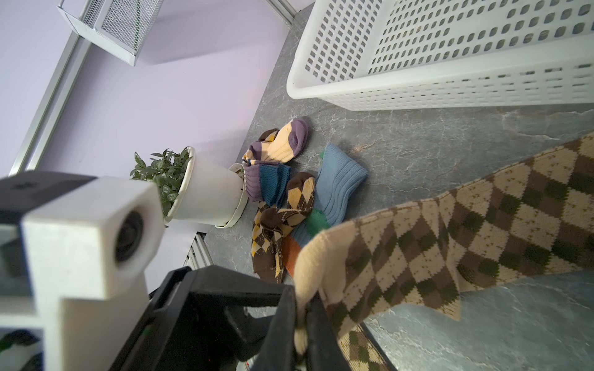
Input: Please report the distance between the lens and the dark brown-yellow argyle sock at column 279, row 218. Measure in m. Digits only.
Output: 0.289
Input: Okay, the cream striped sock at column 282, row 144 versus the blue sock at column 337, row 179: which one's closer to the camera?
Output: blue sock
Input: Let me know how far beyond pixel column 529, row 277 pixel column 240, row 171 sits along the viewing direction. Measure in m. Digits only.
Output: 0.397
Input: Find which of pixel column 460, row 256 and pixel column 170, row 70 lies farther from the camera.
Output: pixel column 170, row 70
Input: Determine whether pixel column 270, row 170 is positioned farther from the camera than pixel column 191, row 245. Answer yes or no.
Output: no
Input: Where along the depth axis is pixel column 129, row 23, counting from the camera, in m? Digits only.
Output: 0.362
